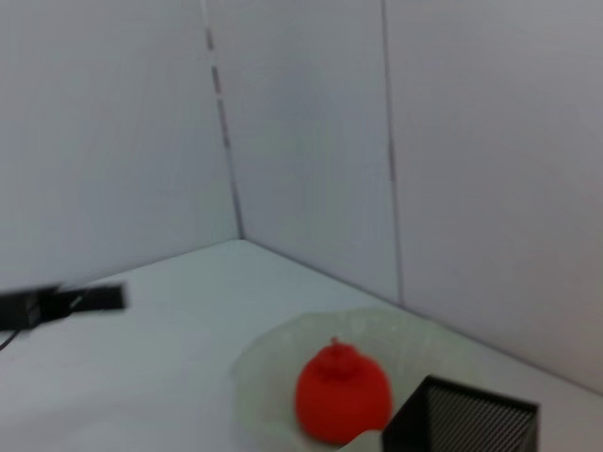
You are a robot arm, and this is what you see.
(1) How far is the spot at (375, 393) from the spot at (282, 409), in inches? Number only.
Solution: 3.5
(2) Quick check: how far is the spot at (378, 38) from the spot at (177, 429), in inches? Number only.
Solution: 17.5
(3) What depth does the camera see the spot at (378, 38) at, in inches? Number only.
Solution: 24.2
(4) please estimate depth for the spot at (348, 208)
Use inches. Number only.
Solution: 29.5
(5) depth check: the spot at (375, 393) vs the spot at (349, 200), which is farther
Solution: spot at (349, 200)
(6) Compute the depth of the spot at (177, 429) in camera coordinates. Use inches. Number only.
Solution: 20.7
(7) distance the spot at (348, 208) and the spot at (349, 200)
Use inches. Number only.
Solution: 0.5
